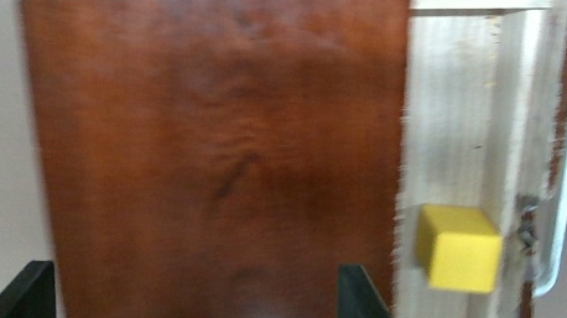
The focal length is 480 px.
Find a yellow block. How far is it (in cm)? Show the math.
Pixel: (459, 243)
Edge pixels: (453, 290), (463, 206)
Size in pixels = sqrt((463 - 453)**2 + (290 - 206)**2) = 85 px
Physical size ~ 6.9 cm
Distance = focal length * physical size / size in pixels = 480 * 6.9 / 85 = 39.0 cm
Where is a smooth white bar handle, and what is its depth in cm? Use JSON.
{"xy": [550, 266], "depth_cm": 38.4}
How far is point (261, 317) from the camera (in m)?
0.355
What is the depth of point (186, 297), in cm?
35.8
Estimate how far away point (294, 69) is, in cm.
30.6
